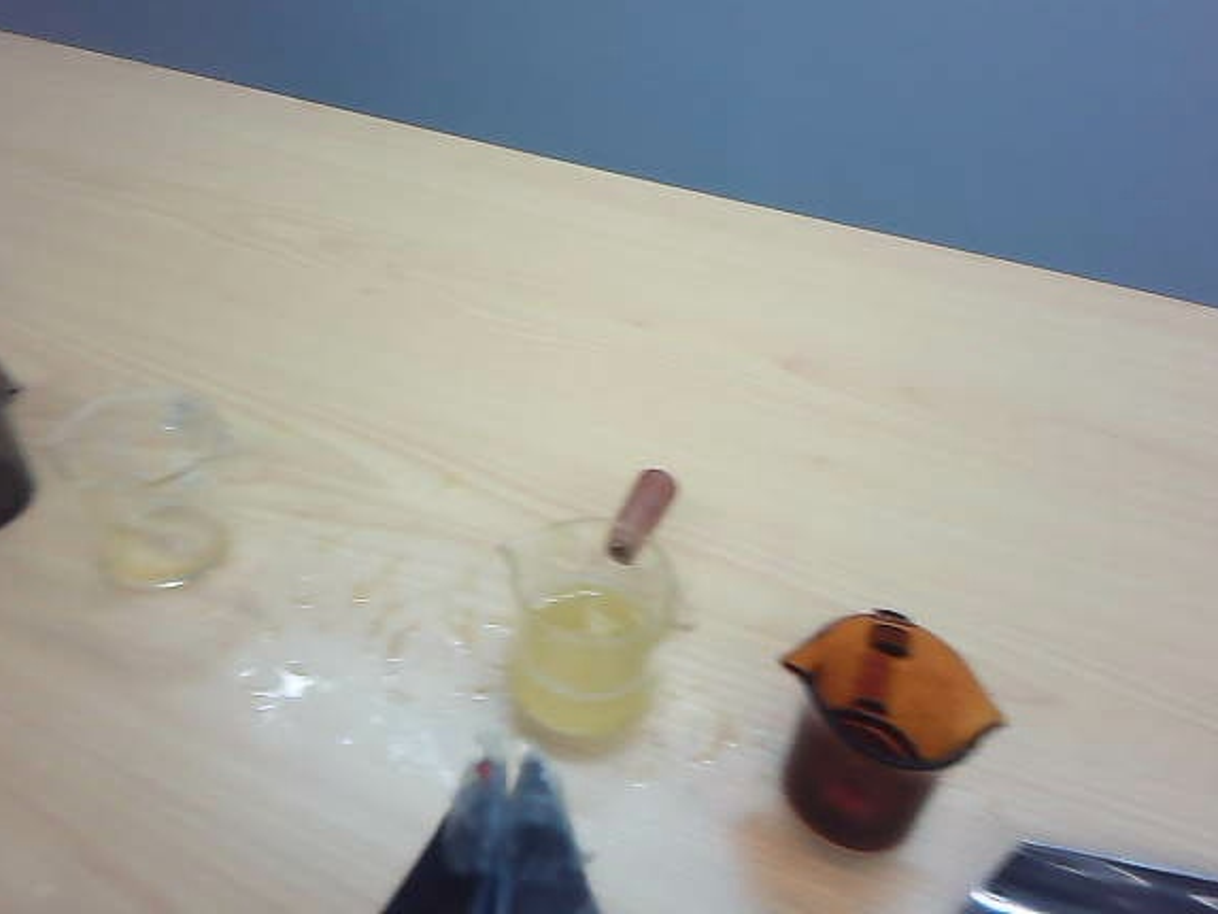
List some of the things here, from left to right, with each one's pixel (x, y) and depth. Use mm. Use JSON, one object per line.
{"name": "clear glass cup", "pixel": [143, 462], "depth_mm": 456}
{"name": "glass cup with yellow liquid", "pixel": [591, 623], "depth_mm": 384}

